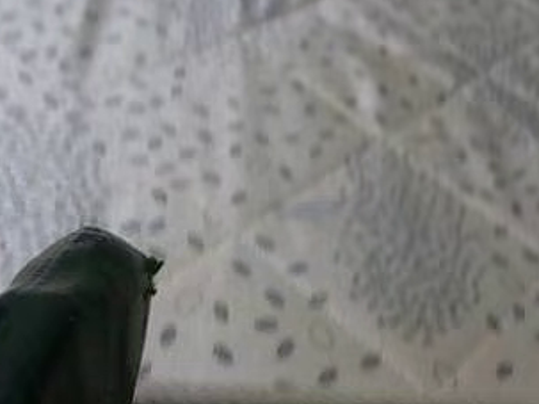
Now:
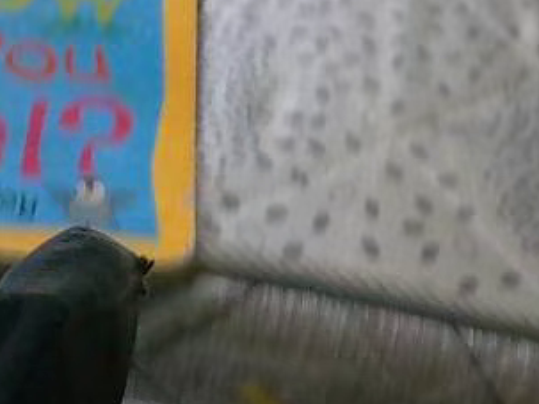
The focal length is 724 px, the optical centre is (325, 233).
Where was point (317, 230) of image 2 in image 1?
[164, 345]
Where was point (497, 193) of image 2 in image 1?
[348, 273]
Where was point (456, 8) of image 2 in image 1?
[291, 86]
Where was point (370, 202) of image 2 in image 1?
[219, 304]
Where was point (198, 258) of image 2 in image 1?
hidden
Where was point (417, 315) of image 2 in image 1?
out of view
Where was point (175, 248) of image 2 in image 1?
hidden
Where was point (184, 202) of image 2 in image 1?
hidden
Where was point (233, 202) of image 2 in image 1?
hidden
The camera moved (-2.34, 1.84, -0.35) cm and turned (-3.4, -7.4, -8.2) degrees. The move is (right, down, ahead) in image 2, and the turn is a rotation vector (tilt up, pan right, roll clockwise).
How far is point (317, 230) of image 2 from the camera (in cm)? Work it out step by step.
In image 1: (164, 345)
Lens distortion: small
With the camera's turn undone = (164, 345) rotated by (3.4, 7.4, 8.2) degrees = (250, 283)
Parallax in x = 250 − 317 = -67 px
Pixels from centre = 250 − 325 = -75 px
Depth = (focal length × move right − pixels from centre × move ahead) ÷ parallax = (724 × (-2.34) − (-75) × (-0.35)) ÷ (-67) = (-1694.16 − 26.25) ÷ (-67) = -1720.41 ÷ (-67) = 25.7 cm
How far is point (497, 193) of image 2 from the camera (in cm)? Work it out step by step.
In image 1: (348, 273)
Lens distortion: small
With the camera's turn undone = (348, 273) rotated by (3.4, 7.4, 8.2) degrees = (439, 240)
Parallax in x = 439 − 497 = -58 px
Pixels from centre = 439 − 325 = 114 px
Depth = (focal length × move right − pixels from centre × move ahead) ÷ parallax = (724 × (-2.34) − 114 × (-0.35)) ÷ (-58) = (-1694.16 − (-39.9)) ÷ (-58) = -1654.26 ÷ (-58) = 28.5 cm
